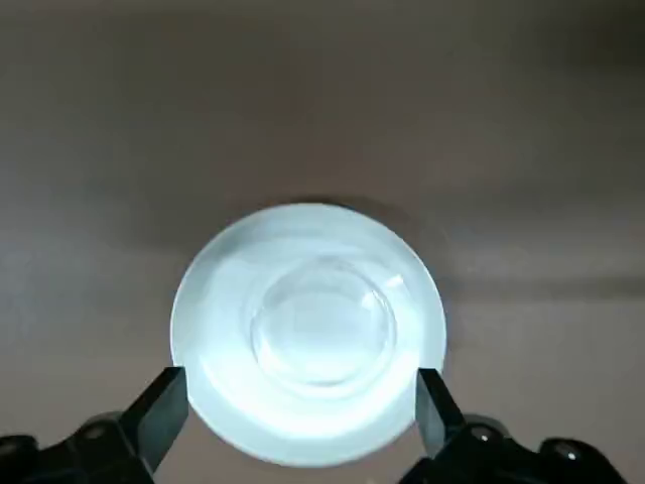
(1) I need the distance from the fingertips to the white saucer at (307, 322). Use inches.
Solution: 4.9
